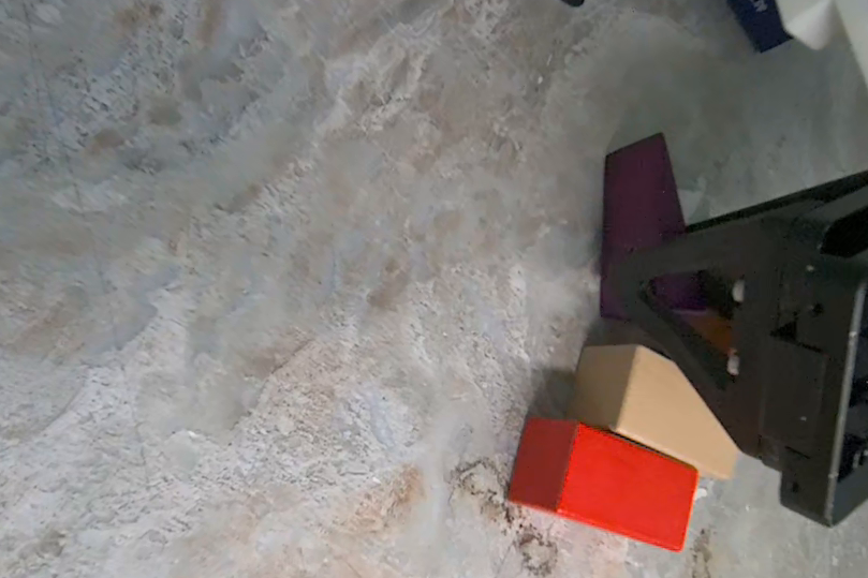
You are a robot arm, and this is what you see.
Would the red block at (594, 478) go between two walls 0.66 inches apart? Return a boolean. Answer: False
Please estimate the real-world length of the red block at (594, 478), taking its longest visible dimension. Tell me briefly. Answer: Roughly 2.6 inches at its longest.
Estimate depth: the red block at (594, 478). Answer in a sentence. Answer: The camera is 9.5 inches from the red block at (594, 478).
